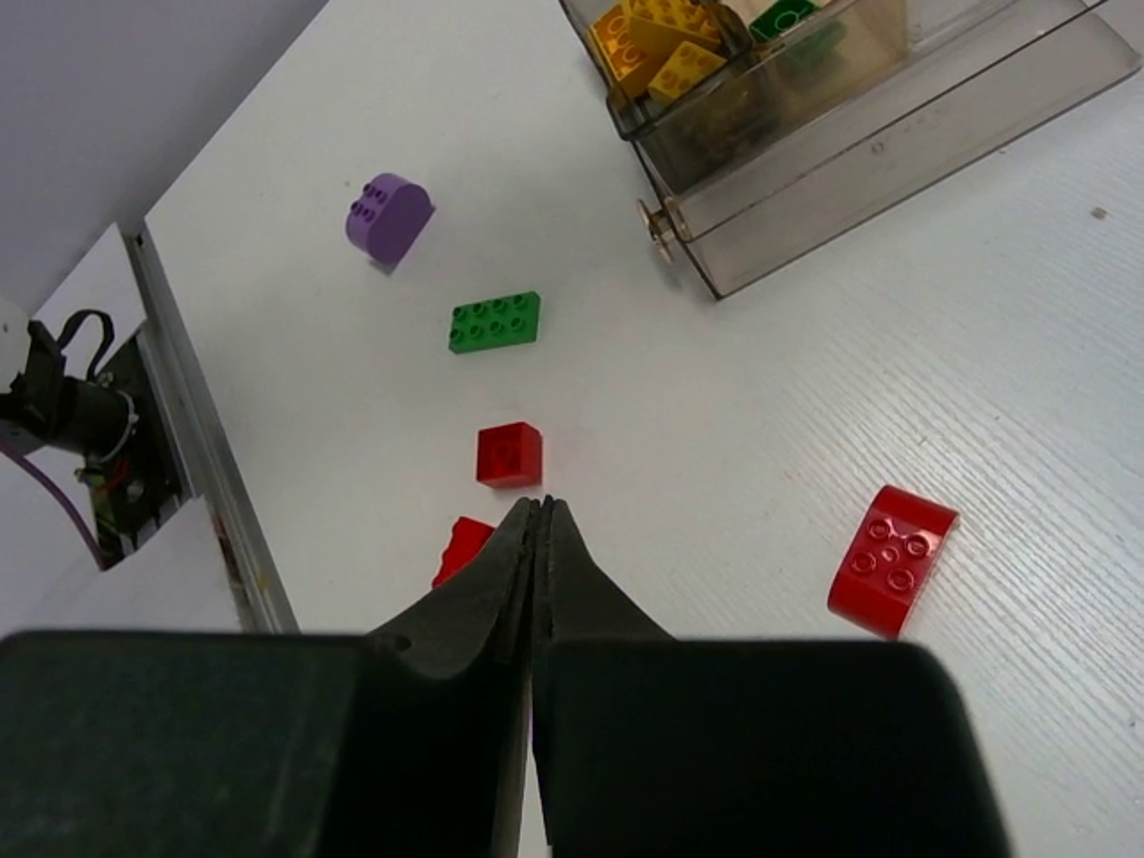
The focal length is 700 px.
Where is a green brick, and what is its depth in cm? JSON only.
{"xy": [494, 322], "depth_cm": 45.0}
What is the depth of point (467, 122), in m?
0.55
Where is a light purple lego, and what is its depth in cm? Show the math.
Location: (386, 218)
Endpoints: (364, 250), (410, 182)
Size in pixels = sqrt((410 - 364)**2 + (250 - 182)**2) = 82 px
Physical size ~ 6.0 cm
Distance from the camera = focal length * physical size / size in pixels = 700 * 6.0 / 82 = 51.2 cm
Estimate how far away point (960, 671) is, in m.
0.28
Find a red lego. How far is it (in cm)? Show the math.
Location: (883, 571)
Endpoints: (858, 622), (920, 499)
Size in pixels = sqrt((920 - 858)**2 + (622 - 499)**2) = 138 px
Physical size ~ 5.9 cm
Distance from the camera = focal length * physical size / size in pixels = 700 * 5.9 / 138 = 29.9 cm
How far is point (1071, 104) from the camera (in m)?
0.33
